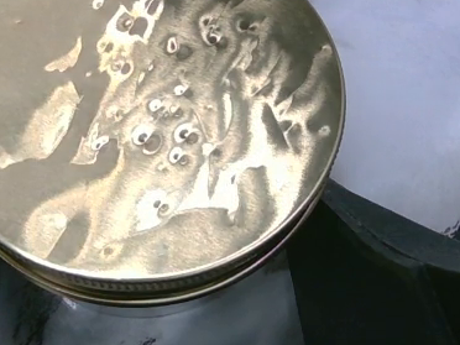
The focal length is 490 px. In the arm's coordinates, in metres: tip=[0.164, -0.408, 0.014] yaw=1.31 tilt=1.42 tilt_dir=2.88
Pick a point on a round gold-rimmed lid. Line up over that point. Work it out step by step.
Round gold-rimmed lid: at (136, 100)
Where the gripper would land: (150, 167)
Error right in the picture: about -0.004 m
Error up in the picture: about -0.013 m (measured in the arm's xy plane; from this camera angle, the point appears above the landing spot)
Picture right, in the arm's axes = (cos(yaw), sin(yaw)) = (cos(1.31), sin(1.31)) = (0.258, 0.966)
Picture up, in the arm's axes = (-sin(yaw), cos(yaw)) = (-0.966, 0.258)
Move = error right * picture right + error up * picture up = -0.004 * (0.258, 0.966) + (-0.013) * (-0.966, 0.258) = (0.012, -0.007) m
Target = tip + move = (0.164, -0.408) + (0.012, -0.007) = (0.176, -0.415) m
Distance to move = sqrt(0.012^2 + (-0.007)^2) = 0.014 m
Lined up to begin with (within 0.02 m)? 0.014 < 0.02, so yes
